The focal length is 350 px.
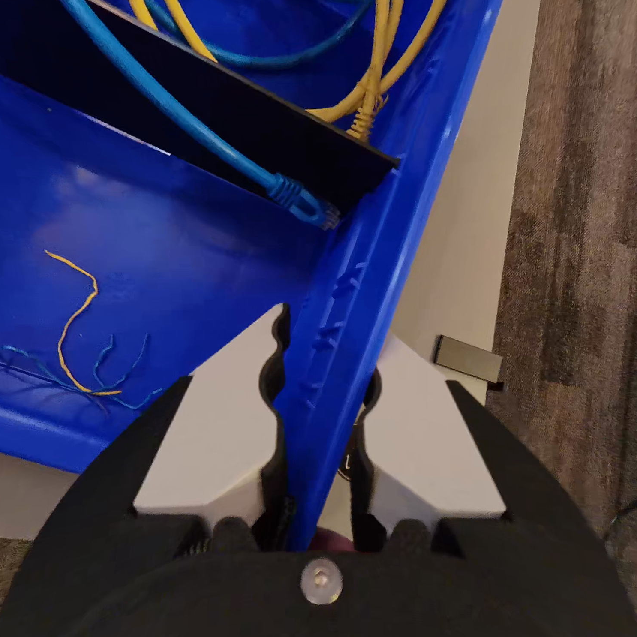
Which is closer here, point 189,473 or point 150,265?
point 189,473

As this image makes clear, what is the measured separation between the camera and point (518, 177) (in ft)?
3.637

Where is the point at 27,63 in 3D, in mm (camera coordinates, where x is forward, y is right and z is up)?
(160, -128, 110)

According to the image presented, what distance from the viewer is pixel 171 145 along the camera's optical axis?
183 millimetres

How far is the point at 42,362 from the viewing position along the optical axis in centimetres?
16.5

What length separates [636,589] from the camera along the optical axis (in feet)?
3.308

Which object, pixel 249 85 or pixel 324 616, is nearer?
pixel 324 616

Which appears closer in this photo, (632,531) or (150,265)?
(150,265)

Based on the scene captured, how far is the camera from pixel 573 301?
1.093m

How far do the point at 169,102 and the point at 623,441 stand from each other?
4.791 ft

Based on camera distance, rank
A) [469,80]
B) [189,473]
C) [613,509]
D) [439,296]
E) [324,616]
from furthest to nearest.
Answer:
[613,509] → [439,296] → [469,80] → [189,473] → [324,616]

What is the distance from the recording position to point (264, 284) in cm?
19.4

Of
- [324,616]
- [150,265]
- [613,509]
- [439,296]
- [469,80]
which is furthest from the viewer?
[613,509]

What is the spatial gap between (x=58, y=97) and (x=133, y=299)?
0.103 metres

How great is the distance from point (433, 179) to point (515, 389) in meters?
1.078

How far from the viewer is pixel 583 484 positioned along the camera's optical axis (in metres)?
1.014

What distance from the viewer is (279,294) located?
7.68 inches

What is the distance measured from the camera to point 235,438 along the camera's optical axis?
7.4 cm

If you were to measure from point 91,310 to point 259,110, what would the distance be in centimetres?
12.4

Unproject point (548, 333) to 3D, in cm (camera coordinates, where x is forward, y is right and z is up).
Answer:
(105.7, 70.1, -5.1)

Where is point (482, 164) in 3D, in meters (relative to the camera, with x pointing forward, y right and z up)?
(0.238, 0.109, 0.101)

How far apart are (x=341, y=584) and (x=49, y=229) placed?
20.4 centimetres

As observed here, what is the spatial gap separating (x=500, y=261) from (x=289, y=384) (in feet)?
0.557
